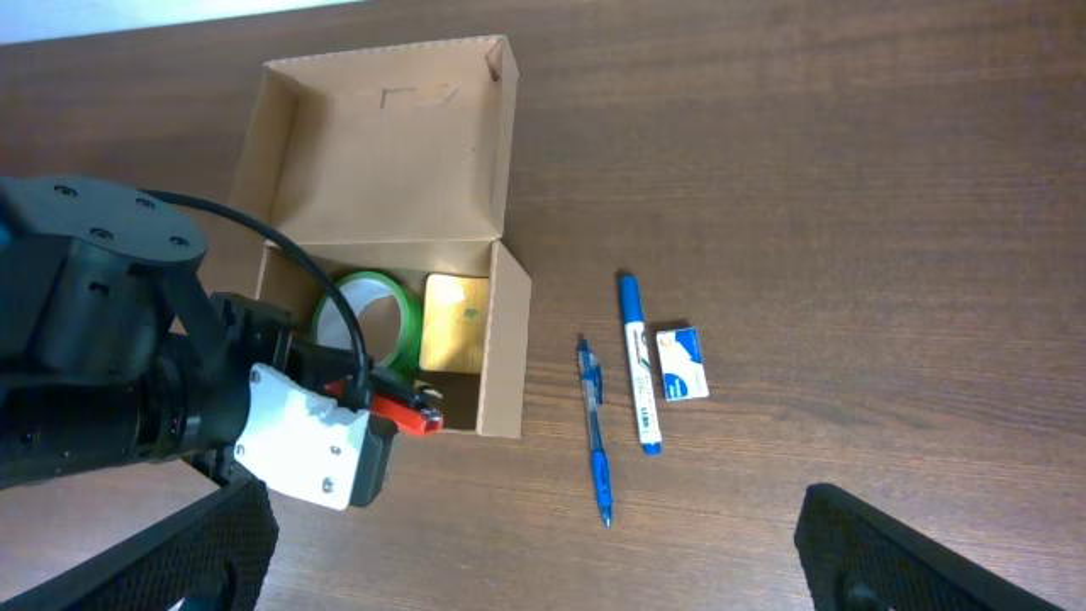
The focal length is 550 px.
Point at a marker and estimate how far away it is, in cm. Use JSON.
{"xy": [650, 435], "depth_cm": 41.2}
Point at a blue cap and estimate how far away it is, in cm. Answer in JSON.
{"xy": [628, 282], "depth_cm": 44.5}
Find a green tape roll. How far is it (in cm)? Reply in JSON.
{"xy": [367, 287], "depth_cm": 47.3}
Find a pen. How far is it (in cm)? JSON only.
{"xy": [589, 364], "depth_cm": 44.3}
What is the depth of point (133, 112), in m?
0.641
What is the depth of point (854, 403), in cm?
40.1
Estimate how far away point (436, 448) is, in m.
0.462
